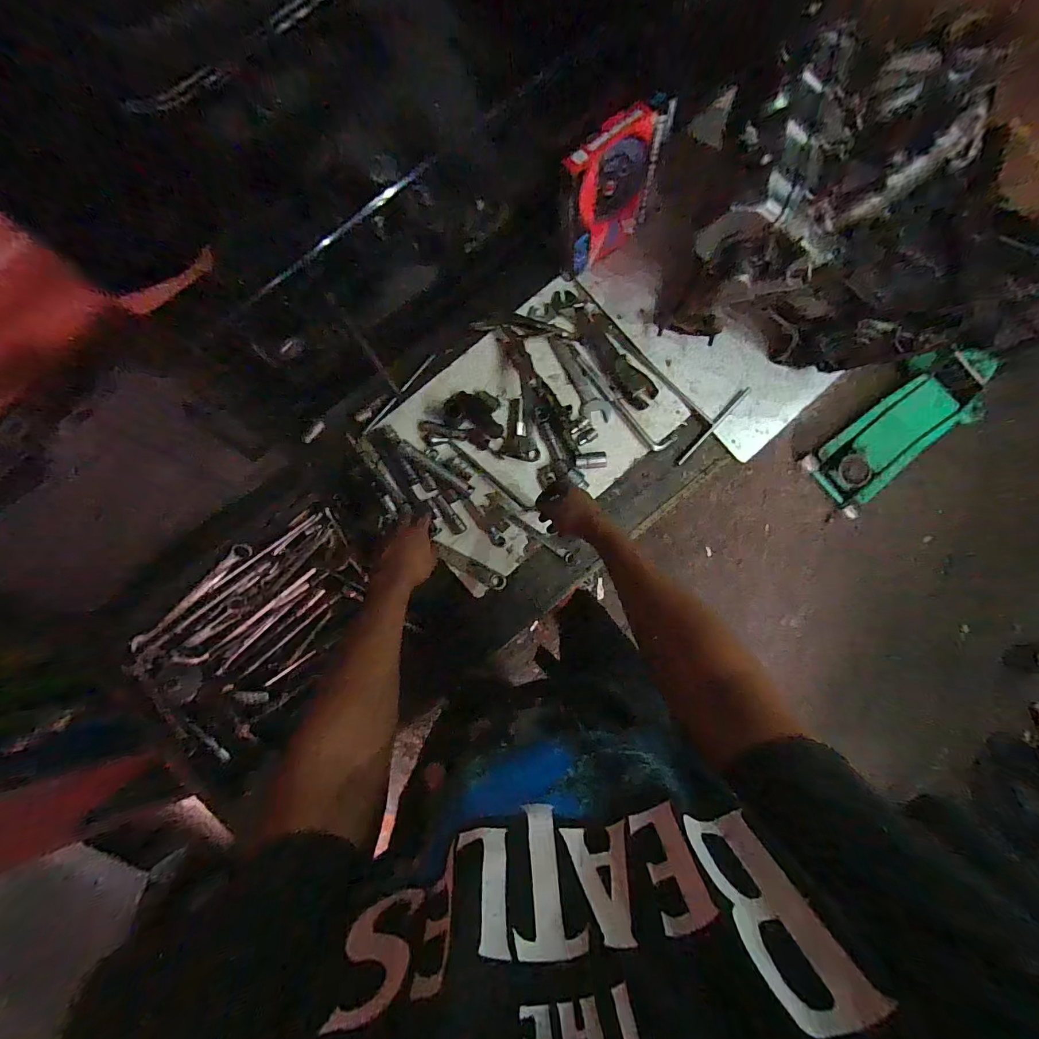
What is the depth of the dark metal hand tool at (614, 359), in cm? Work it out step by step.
Edges: (573, 313), (648, 404)
Real span across the line of sight ≈ 22.1 cm
Apparent span = sqrt((648 - 573)^2 + (404 - 313)^2) = 118 px
Focal length ≈ 440 px
Depth = focal length * real span / apparent span = 440 * 22.1 / 118 = 82.4 cm
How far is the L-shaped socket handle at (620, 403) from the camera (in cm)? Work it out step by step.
Edges: (573, 344), (684, 424)
Real span across the line of sight ≈ 25.6 cm
Apparent span = sqrt((684 - 573)^2 + (424 - 344)^2) = 137 px
Depth = focal length * real span / apparent span = 440 * 25.6 / 137 = 82.2 cm
